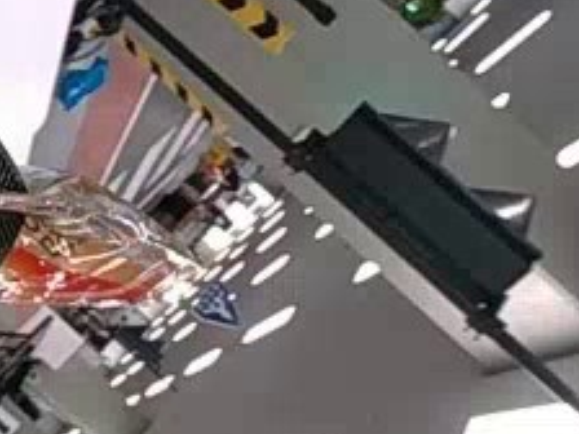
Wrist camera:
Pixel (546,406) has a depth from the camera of 264.9 cm.
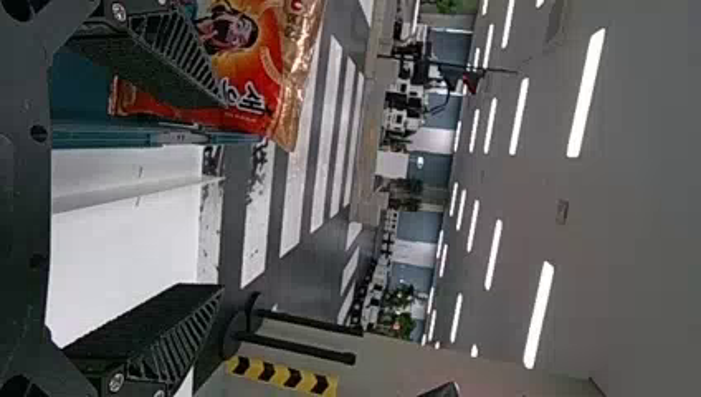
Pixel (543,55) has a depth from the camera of 516.6 cm.
